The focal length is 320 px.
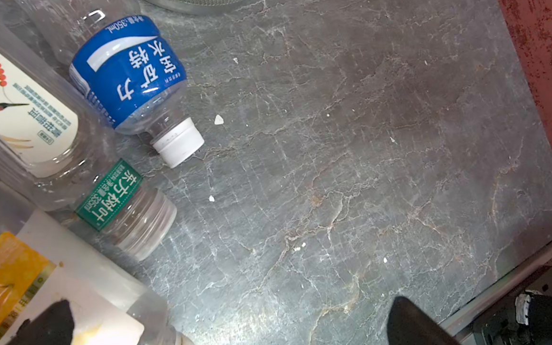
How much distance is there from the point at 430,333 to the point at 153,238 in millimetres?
148

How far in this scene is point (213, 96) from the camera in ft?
0.890

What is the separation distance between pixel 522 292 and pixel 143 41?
20.00 inches

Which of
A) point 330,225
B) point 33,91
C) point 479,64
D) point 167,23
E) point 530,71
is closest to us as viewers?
point 33,91

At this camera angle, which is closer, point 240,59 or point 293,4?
point 240,59

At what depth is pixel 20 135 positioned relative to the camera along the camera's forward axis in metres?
0.142

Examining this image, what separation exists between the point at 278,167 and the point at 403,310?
0.208 meters

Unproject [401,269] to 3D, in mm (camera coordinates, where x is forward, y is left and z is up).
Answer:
(367, -126, -90)

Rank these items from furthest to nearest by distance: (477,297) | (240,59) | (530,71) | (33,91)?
1. (530,71)
2. (477,297)
3. (240,59)
4. (33,91)

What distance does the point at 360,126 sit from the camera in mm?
368

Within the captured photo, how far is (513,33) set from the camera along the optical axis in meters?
0.667

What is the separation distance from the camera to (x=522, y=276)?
1.586ft

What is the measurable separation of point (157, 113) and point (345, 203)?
211mm

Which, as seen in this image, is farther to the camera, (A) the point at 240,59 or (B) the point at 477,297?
(B) the point at 477,297

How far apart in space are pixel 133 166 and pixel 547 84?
2.437 feet

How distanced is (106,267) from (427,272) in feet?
1.102

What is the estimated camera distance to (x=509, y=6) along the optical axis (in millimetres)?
658

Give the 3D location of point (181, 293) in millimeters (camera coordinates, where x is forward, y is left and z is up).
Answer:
(237, 70, -82)

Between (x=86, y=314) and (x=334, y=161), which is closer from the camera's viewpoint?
(x=86, y=314)

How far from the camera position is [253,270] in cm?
27.1

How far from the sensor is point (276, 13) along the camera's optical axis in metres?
0.324

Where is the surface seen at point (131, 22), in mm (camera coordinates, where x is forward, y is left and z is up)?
(176, 87, 85)

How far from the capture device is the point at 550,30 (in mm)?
624
